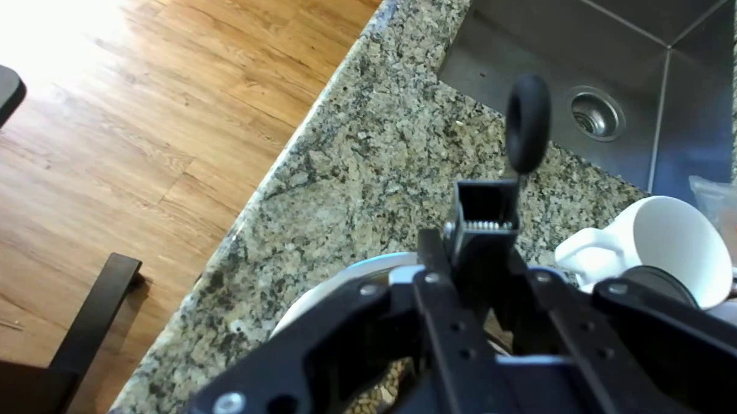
**Question:** the point at (576, 37) vs the point at (71, 407), which is further away
**Answer:** the point at (71, 407)

**Question:** the point at (213, 78) vs the point at (583, 136), which is further away
**Answer:** the point at (213, 78)

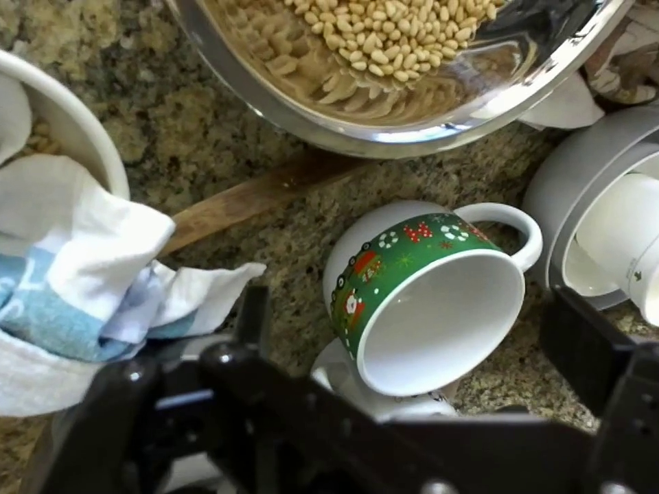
**Question:** the point at (633, 72) vs the green mug at (396, 268), which is further away
**Answer:** the point at (633, 72)

**Question:** the point at (432, 219) vs the point at (435, 466), which is further away
**Answer:** the point at (432, 219)

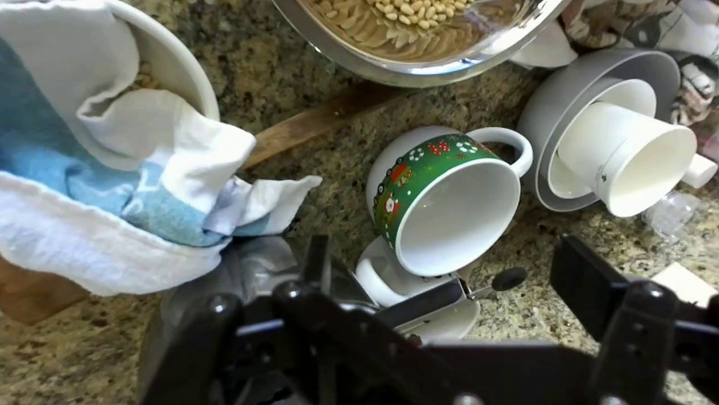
**Question:** the cup at (612, 152) vs the point at (232, 96), which is further away
**Answer:** the cup at (612, 152)

**Question:** the wooden strip at (317, 124) vs the point at (608, 303), which is further away
**Answer:** the wooden strip at (317, 124)

